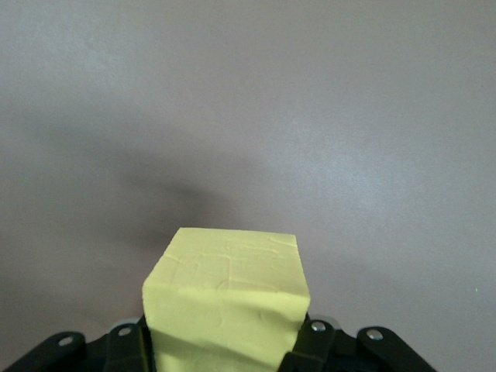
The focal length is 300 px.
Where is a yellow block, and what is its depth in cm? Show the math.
Pixel: (226, 297)
Opposite edges: (143, 299), (309, 299)
Size in the image = 309 - 143 = 166 px
True size ~ 6.2 cm
Depth = focal length * true size / size in the image = 300 * 6.2 / 166 = 11.2 cm
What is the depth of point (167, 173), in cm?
30.0
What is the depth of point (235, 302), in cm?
10.8
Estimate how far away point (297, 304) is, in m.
0.109
